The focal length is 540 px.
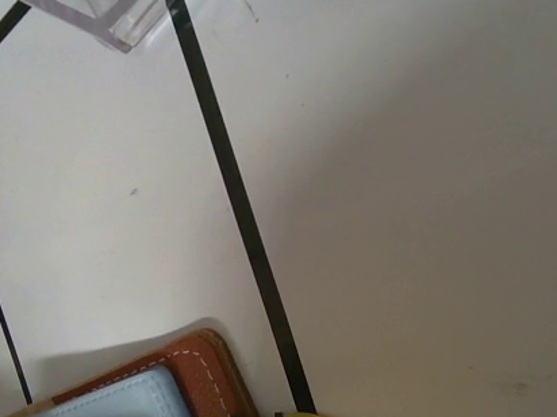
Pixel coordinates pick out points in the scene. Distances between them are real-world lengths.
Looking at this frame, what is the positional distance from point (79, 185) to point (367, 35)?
71mm

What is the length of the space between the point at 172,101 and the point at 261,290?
36 millimetres

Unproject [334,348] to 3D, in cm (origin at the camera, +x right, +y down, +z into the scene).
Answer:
(0.9, 2.2, 8.1)

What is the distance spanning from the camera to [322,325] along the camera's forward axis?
0.269ft

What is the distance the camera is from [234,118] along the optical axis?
0.281 ft

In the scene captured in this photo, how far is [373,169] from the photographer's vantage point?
7.3cm

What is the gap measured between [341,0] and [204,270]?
0.162 feet

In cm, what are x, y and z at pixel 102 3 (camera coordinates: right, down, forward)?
(-3.3, -3.8, 9.9)

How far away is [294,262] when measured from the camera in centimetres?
8.3

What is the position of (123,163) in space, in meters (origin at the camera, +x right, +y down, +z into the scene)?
(-0.030, -0.009, 0.103)

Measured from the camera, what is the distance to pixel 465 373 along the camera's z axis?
7.0 centimetres

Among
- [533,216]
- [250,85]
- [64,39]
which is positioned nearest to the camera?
[533,216]

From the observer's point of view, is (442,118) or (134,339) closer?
(442,118)

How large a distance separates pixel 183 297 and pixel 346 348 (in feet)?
0.114

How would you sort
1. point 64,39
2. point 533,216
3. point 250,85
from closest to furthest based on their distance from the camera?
1. point 533,216
2. point 250,85
3. point 64,39

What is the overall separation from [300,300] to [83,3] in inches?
2.75

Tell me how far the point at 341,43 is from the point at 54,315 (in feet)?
0.322

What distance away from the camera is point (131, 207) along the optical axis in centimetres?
10.4

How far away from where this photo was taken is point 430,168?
0.225ft

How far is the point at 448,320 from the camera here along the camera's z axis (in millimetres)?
70

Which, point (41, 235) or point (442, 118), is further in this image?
point (41, 235)

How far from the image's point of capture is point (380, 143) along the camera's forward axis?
0.236 ft
